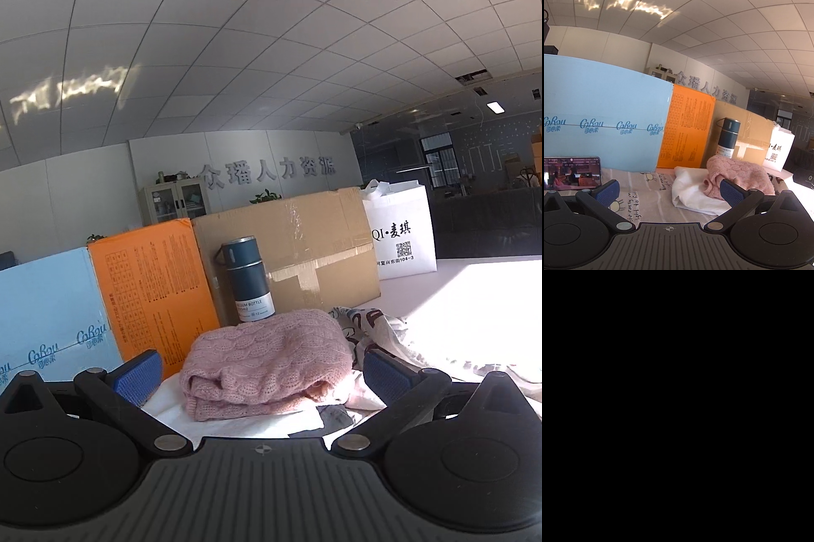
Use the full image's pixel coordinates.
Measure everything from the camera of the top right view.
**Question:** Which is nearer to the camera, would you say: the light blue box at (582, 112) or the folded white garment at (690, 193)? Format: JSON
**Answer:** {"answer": "light blue box"}

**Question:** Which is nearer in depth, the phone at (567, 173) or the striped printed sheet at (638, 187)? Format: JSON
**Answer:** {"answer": "phone"}

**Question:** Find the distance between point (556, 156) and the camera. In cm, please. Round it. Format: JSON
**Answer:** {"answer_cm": 25}

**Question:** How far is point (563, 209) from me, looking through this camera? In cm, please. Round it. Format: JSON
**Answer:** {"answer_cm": 6}

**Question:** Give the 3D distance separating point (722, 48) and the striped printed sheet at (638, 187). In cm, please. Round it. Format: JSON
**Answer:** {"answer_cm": 388}

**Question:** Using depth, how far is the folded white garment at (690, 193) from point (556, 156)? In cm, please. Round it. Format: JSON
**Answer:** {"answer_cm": 31}

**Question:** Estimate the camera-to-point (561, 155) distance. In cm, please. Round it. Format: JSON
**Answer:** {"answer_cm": 26}

